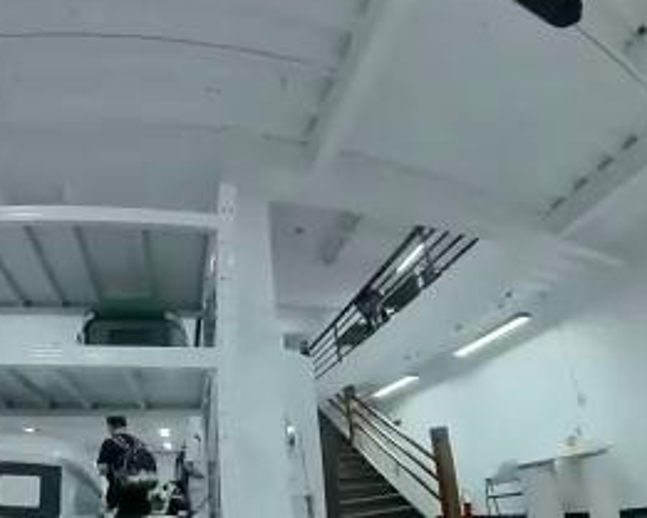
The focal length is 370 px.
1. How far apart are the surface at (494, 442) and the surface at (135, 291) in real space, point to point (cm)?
~440.8 cm.
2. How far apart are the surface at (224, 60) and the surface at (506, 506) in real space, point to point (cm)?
~487.0 cm.
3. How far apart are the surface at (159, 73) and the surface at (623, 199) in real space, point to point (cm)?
~331.5 cm.
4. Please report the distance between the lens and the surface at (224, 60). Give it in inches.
~67.5 in.
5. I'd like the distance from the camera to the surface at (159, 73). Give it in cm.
~169.0 cm.
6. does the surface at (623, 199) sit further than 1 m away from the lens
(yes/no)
Yes.
